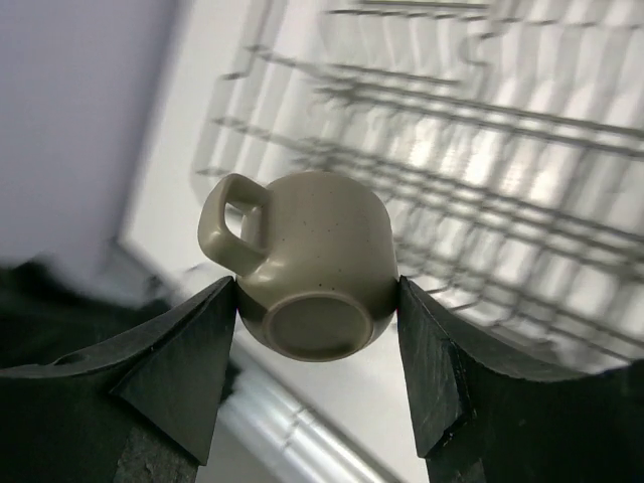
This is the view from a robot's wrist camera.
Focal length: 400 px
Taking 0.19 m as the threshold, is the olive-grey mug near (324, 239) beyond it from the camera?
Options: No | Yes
No
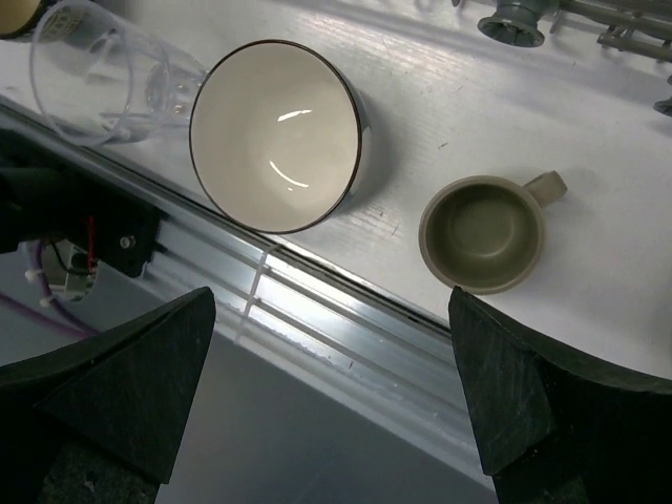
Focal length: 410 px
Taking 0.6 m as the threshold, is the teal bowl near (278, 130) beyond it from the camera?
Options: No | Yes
No
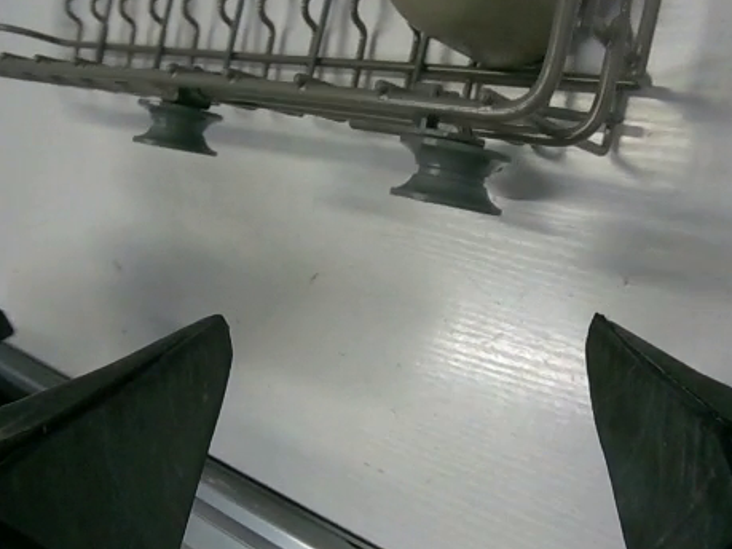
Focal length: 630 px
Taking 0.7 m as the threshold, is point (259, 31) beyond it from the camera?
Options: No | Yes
No
